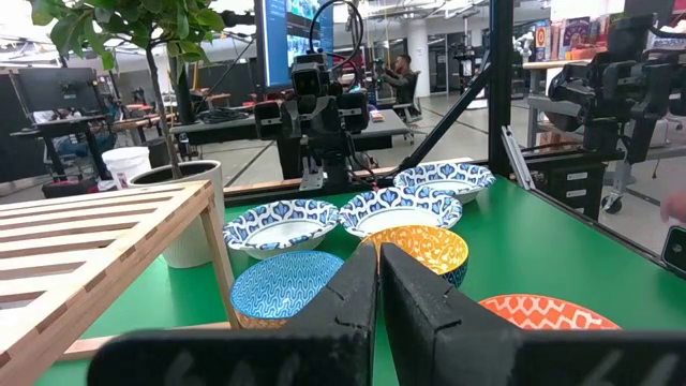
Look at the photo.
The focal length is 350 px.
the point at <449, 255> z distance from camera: 40.0 cm
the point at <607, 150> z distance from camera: 76.9 cm
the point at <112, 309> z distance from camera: 43.4 cm
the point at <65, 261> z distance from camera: 18.2 cm
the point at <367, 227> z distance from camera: 55.6 cm
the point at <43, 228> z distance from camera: 23.5 cm
